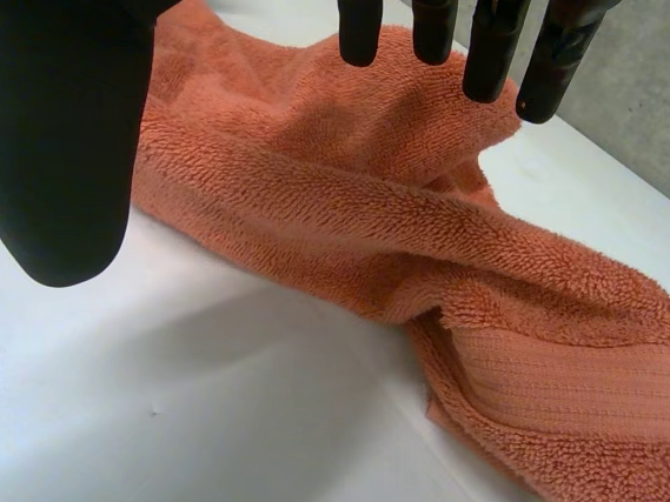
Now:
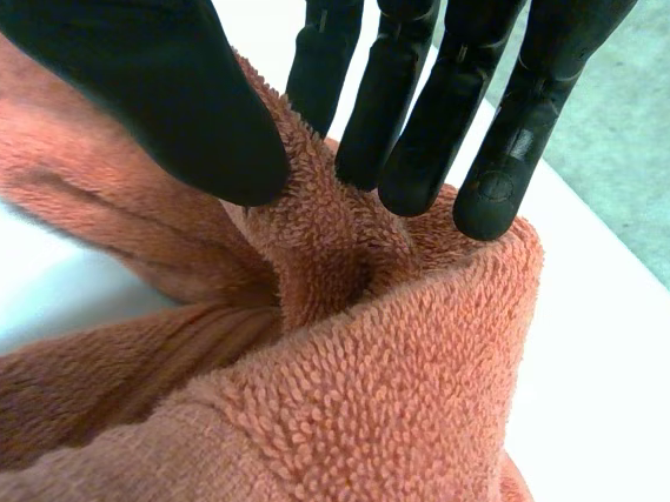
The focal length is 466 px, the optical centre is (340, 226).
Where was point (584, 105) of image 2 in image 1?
out of view
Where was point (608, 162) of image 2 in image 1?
out of view
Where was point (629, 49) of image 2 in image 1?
out of view
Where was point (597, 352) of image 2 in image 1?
out of view
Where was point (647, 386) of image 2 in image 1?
out of view
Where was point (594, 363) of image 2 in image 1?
out of view
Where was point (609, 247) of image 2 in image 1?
out of view
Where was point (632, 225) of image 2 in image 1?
out of view
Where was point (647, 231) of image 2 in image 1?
out of view
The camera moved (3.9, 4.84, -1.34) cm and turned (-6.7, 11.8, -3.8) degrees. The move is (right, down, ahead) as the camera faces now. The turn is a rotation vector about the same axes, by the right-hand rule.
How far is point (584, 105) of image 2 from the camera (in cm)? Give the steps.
Same point in image 1: out of view, so can't triangulate
Depth ≈ 58.6 cm
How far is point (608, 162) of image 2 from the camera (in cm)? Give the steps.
Same point in image 1: out of view, so can't triangulate
Depth ≈ 58.9 cm
